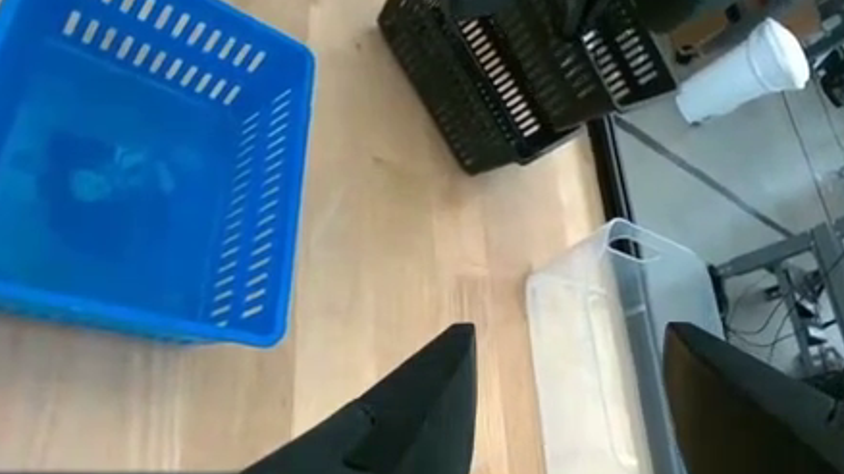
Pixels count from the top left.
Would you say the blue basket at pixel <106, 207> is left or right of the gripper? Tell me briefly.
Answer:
Hmm, left.
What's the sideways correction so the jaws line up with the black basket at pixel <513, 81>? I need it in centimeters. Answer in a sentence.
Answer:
It comes to 0.9 cm to the left.
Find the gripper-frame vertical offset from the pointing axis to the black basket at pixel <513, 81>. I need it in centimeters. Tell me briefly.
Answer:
Should be 0.9 cm up.
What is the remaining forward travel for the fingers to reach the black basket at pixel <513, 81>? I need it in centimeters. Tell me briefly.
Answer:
31.9 cm ahead.
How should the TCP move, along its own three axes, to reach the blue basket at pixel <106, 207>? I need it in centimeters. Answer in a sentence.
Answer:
The gripper should go 18.0 cm to the left, 2.2 cm down and 15.1 cm forward.
